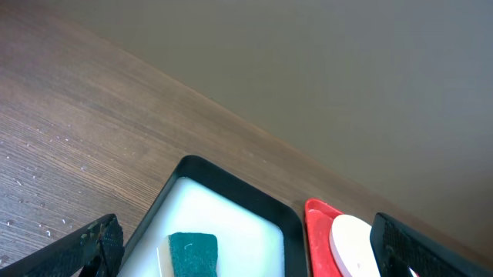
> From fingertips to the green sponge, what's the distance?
6.8 in
